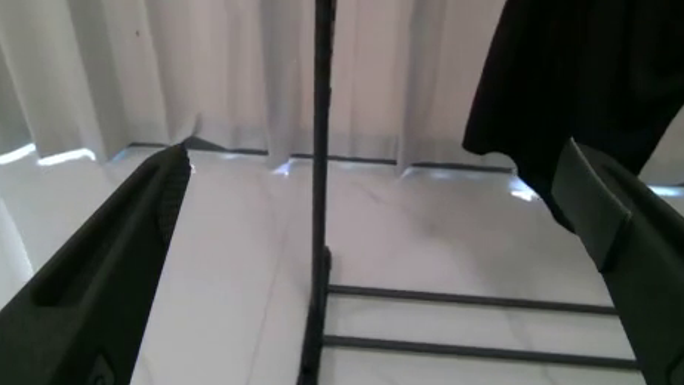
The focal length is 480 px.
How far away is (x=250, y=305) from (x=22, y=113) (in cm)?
100.2

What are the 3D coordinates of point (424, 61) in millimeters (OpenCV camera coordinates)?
(241, -381, 1383)

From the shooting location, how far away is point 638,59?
26.14 inches

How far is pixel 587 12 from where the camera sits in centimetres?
70.7

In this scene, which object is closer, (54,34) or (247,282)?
(247,282)

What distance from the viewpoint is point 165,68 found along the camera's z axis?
1421 mm

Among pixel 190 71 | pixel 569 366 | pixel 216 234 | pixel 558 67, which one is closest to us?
pixel 558 67

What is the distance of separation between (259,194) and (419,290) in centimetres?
54.0

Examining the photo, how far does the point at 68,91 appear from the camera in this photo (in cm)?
138.0

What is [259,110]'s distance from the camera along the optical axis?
1.443 metres

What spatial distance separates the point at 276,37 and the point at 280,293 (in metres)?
0.716

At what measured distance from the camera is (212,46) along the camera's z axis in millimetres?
1364

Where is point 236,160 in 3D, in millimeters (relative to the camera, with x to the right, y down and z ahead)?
(-331, -100, 1507)

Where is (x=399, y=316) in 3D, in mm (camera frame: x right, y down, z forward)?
(123, 263, 1032)

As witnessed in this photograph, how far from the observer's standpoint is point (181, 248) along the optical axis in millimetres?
1162

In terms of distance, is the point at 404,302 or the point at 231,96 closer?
the point at 404,302

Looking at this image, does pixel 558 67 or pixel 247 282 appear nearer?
pixel 558 67

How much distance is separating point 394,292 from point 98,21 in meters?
1.101

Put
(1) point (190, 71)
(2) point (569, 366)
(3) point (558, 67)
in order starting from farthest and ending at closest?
(1) point (190, 71), (2) point (569, 366), (3) point (558, 67)

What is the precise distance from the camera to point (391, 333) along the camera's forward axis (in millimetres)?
995

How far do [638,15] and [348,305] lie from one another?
2.441 ft

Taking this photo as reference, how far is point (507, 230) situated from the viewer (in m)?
1.323

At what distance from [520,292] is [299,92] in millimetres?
841
